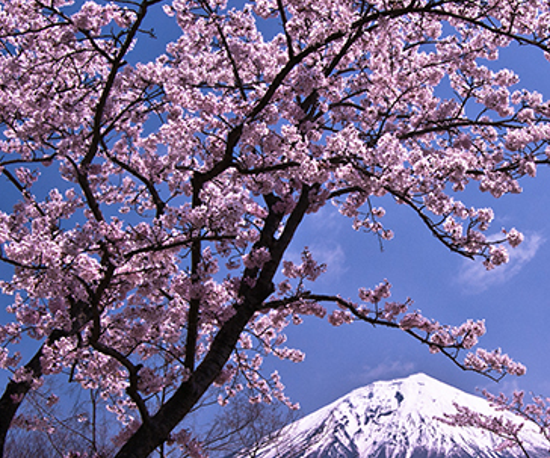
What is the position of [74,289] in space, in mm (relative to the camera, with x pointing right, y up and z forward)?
(-1403, -427, 4685)

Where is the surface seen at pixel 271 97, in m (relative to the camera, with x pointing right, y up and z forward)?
(-0.03, 1.02, 5.26)

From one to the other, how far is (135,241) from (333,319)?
2.24 meters

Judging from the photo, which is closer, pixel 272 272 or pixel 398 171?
pixel 398 171

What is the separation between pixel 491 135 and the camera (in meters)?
5.97

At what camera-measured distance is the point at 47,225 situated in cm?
532

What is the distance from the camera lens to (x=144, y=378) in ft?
17.4

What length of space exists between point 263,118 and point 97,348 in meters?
2.15

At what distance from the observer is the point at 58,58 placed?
19.0 feet

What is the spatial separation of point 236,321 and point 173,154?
184 centimetres

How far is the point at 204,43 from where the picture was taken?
6144 mm

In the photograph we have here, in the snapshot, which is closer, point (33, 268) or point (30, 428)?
point (33, 268)

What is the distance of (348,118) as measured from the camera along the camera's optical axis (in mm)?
6183

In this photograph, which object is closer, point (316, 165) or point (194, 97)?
point (316, 165)

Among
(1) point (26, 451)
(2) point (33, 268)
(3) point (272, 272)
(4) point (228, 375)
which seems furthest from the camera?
(1) point (26, 451)

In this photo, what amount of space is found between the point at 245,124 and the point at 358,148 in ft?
3.71

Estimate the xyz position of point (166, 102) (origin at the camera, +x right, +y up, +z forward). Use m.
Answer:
(-0.93, 1.09, 5.84)

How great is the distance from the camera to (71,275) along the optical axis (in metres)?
4.55

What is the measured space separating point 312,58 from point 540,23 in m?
1.78

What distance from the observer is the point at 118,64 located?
4804 millimetres

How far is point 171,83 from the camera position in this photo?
5720 millimetres

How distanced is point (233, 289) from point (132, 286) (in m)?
0.81

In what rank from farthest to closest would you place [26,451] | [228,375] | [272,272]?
[26,451]
[228,375]
[272,272]
